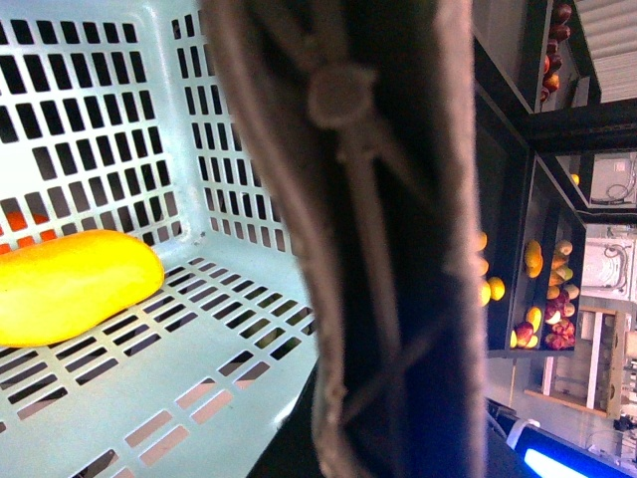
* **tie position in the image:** tie not found
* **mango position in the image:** <70, 285>
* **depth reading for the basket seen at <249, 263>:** 329 mm
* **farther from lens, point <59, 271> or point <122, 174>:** point <122, 174>
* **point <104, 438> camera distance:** 199 mm
